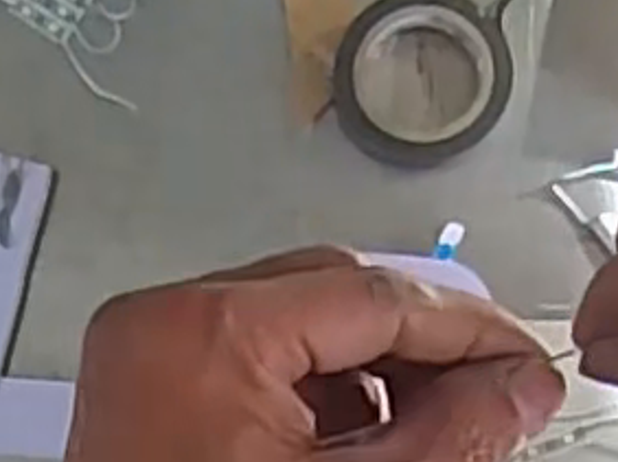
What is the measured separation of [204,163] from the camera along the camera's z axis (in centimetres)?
50.1

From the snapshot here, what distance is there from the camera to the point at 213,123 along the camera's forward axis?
1.649 feet

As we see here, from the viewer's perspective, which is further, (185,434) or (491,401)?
(491,401)

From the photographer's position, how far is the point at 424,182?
19.78 inches

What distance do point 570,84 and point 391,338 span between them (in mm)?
233

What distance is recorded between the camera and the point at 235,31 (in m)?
0.504

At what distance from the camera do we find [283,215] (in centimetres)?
50.1

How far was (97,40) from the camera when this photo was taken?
0.504 metres

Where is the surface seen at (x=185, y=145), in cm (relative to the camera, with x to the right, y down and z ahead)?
(-4.6, -3.2, 50.2)

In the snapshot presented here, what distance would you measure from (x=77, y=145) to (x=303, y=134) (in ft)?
0.276

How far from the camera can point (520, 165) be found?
500mm

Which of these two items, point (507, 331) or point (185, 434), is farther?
point (507, 331)

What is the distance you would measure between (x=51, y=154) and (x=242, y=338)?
0.822 ft

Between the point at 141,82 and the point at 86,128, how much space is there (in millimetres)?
27

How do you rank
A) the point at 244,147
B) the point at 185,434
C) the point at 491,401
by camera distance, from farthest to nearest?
the point at 244,147
the point at 491,401
the point at 185,434

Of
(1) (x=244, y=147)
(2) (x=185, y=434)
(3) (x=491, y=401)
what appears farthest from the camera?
(1) (x=244, y=147)

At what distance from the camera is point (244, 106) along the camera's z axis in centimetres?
50.3

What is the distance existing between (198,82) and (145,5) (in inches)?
1.37

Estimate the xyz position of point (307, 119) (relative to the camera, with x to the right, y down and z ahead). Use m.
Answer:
(-0.001, -0.041, 0.503)

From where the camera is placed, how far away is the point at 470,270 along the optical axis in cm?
48.8

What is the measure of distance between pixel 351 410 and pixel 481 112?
18.2cm

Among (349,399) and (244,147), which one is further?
(244,147)

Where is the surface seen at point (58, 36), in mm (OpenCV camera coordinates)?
(-94, -73, 506)
